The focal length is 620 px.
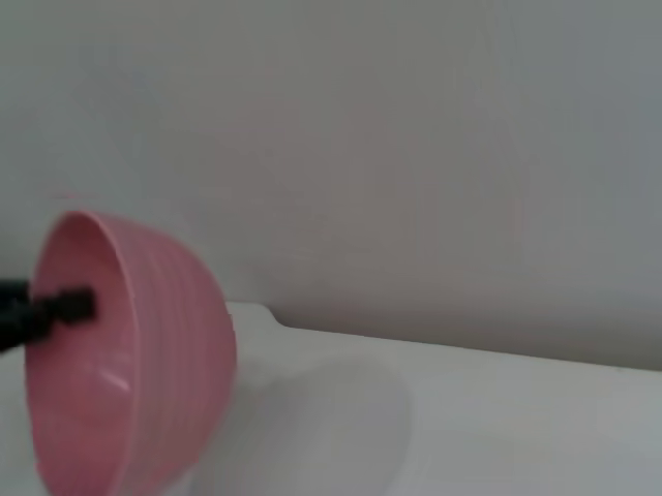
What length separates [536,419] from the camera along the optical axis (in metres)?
0.383

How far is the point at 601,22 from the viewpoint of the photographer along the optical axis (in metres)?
0.282

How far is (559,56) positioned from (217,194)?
287 millimetres

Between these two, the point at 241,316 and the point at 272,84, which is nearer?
the point at 272,84

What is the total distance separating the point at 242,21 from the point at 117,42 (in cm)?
11.5

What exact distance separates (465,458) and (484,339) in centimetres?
11.7

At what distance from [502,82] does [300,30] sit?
0.384 ft

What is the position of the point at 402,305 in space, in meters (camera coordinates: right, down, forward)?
(0.051, 0.044, 0.488)

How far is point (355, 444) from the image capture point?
414mm

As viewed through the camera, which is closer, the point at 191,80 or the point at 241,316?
the point at 191,80

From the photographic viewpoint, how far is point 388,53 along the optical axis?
340 mm

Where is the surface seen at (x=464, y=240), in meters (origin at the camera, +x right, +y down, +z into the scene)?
(0.084, -0.006, 0.412)

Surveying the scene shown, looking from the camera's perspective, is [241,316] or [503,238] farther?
[241,316]

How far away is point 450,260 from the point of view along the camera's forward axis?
431 millimetres

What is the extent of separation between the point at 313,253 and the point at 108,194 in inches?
8.54

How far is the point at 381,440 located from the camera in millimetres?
410

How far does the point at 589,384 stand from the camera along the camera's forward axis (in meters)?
0.389

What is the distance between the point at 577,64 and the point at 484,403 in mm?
215

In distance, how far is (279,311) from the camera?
575mm

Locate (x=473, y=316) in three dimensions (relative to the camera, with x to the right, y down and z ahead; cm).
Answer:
(9.9, 5.0, 46.1)

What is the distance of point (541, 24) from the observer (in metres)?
0.294
